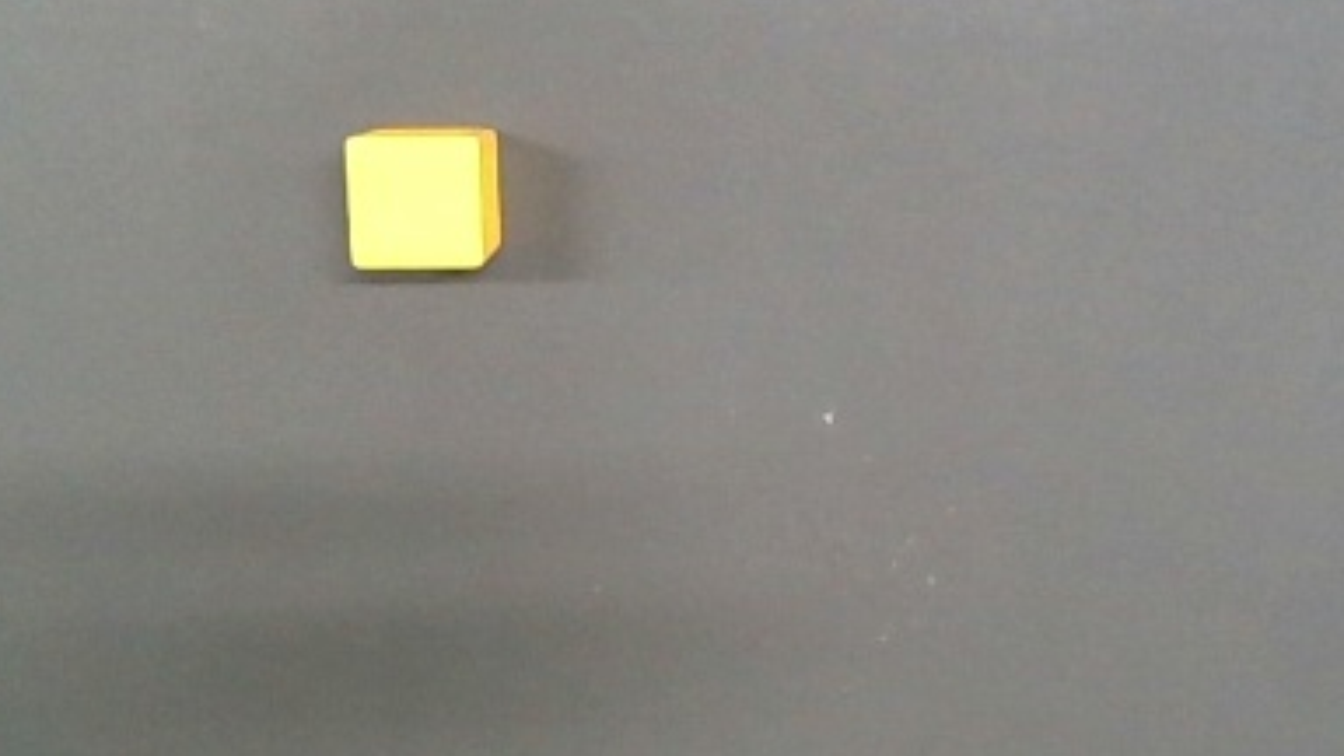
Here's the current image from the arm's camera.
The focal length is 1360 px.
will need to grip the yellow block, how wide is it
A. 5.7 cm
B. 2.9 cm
A. 5.7 cm
